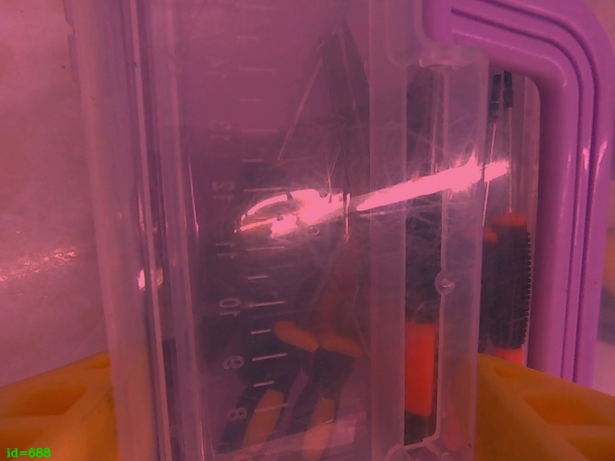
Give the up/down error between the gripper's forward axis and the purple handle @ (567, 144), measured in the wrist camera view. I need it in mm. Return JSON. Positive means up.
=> {"up_mm": 51}
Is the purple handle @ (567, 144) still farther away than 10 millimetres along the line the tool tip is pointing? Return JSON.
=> {"value": true}
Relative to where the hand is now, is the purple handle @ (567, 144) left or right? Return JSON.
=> {"value": "right"}
